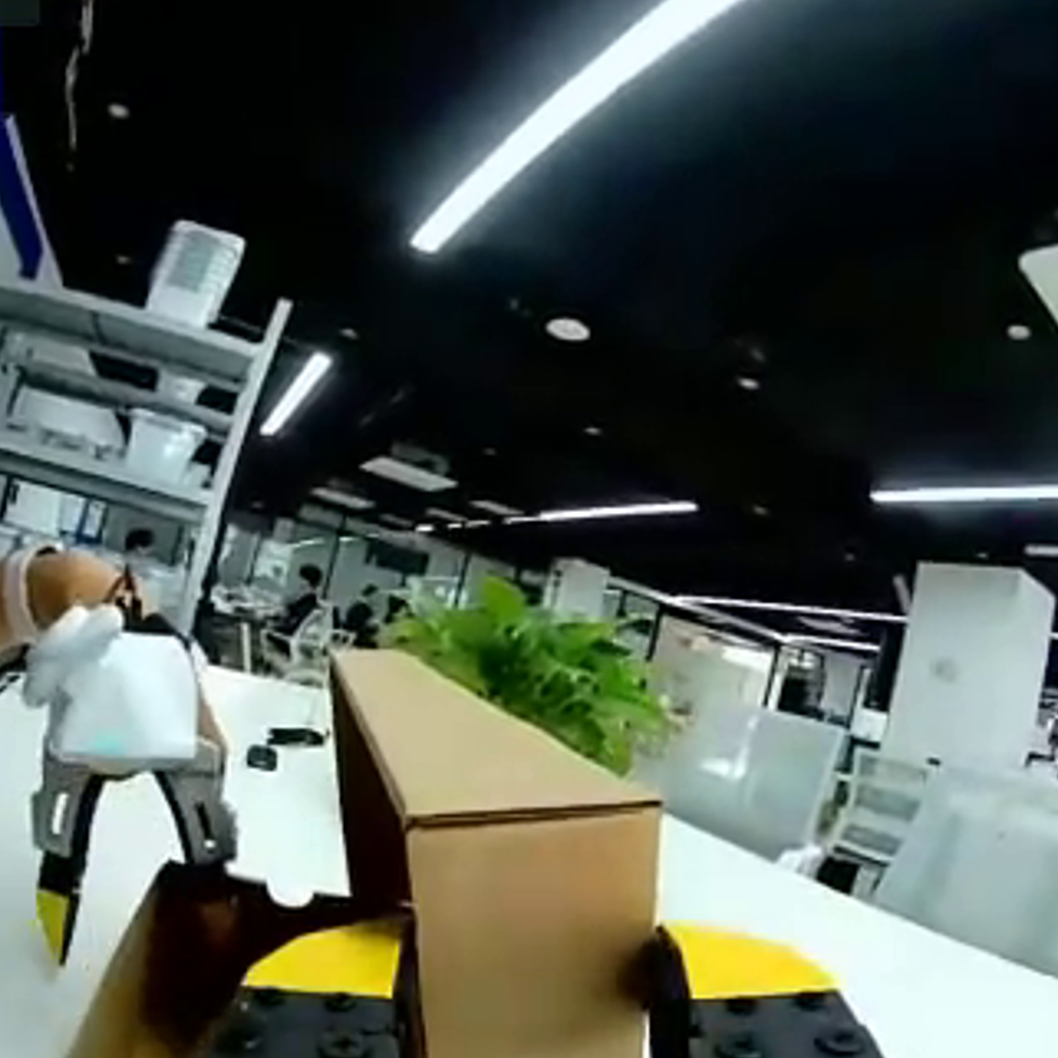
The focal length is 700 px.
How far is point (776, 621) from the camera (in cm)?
535.2
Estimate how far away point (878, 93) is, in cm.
138.6
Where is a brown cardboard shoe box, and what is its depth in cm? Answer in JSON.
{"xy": [482, 832], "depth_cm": 9.8}
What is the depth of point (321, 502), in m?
5.165
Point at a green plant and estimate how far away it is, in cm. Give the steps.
Location: (548, 670)
Edge pixels: (447, 607), (666, 729)
Size in the image = √((666 − 447)² + (729 − 607)²) = 251 px
Actual size ≈ 29.9 cm
Depth = focal length × actual size / size in the image = 700 × 29.9 / 251 = 83.4 cm
